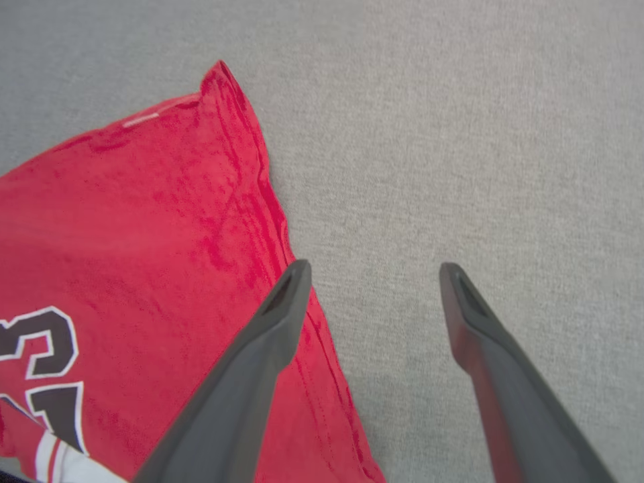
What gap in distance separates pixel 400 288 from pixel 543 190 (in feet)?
0.378

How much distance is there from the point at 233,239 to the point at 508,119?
0.676 ft

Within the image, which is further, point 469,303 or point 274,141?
point 274,141

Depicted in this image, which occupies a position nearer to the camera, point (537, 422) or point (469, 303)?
point (537, 422)

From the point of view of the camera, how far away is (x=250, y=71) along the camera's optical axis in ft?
0.852

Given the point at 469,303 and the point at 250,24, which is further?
the point at 250,24

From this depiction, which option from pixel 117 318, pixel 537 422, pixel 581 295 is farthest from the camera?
pixel 117 318

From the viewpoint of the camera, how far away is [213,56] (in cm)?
27.1

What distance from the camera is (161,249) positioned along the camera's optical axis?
0.742ft

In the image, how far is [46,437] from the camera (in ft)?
0.662

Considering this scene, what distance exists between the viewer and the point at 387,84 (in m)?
0.239

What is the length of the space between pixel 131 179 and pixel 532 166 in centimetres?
27.5

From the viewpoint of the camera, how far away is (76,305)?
0.221m

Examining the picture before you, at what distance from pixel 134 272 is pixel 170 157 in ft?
0.267

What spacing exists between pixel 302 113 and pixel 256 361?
0.202 metres

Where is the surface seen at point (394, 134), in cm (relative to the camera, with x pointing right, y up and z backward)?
(5.0, 7.5, -22.5)

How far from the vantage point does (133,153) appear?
247 millimetres

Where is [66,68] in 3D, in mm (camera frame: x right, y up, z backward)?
(-216, 147, -295)

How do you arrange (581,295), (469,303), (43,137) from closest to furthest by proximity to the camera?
1. (469,303)
2. (581,295)
3. (43,137)

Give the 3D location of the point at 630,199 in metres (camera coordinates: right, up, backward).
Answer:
(0.204, 0.028, -0.192)

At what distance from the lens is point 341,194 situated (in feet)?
0.715

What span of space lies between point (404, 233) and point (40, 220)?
24.9cm

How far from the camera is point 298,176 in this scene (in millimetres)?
226
